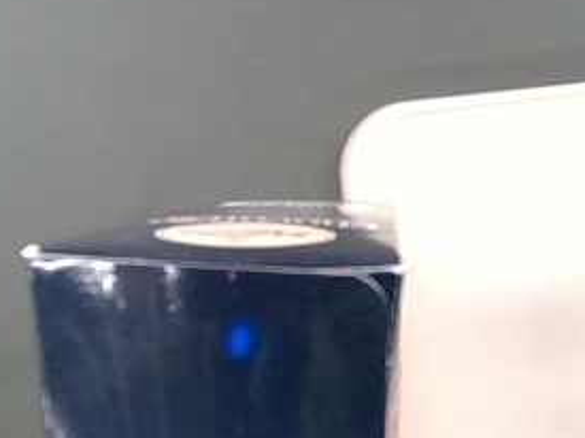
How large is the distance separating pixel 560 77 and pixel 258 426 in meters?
0.37

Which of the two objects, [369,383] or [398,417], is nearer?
[369,383]

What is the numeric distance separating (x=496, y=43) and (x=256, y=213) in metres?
0.16

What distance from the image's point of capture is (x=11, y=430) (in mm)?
412

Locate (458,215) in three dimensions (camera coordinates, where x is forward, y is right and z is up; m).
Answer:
(0.414, 0.084, 0.001)

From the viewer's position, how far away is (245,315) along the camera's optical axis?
8.5cm

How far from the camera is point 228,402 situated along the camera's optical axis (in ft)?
0.28

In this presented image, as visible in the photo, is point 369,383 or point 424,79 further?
point 424,79

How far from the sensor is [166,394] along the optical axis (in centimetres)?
8.7

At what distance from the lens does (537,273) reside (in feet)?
1.38

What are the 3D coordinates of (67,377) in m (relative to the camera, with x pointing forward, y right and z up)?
(0.089, -0.024, -0.017)

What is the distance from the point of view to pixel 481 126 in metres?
0.41

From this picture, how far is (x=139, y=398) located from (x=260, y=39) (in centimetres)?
33.6

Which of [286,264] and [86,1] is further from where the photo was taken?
[86,1]

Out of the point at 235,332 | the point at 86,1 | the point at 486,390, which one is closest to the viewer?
the point at 235,332

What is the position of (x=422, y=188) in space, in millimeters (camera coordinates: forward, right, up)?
(412, 65, 15)

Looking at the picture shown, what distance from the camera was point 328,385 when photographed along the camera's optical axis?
89 millimetres

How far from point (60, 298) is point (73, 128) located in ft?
1.08

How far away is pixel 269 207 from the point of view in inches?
14.75

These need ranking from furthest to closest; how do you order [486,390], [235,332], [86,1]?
1. [486,390]
2. [86,1]
3. [235,332]

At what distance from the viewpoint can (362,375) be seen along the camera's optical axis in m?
0.09

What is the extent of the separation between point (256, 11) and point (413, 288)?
15.7 centimetres

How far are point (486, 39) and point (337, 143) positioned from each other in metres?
0.09
